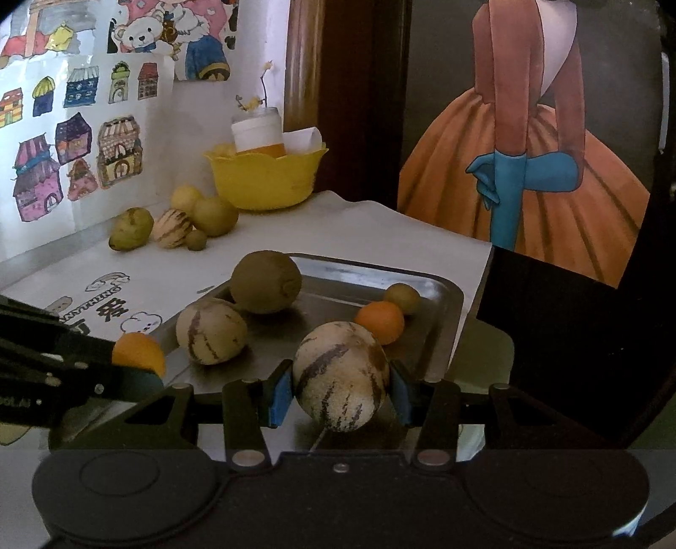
> What's the depth of the spot at (x=300, y=366) in this frame?
about 126 millimeters
> Compute the depth of the spot at (x=363, y=64) in camera coordinates.
about 580 millimeters
> How much distance separates the camera from the spot at (x=181, y=54)?
about 359 millimeters
> Of the spot at (x=294, y=188) and the spot at (x=260, y=289), which lies nearer to the camera?
the spot at (x=260, y=289)
> For this image, determine the depth of the spot at (x=335, y=433).
about 160 millimeters
> Where along the depth axis is the spot at (x=429, y=247), counting from the camera?
about 399 millimeters
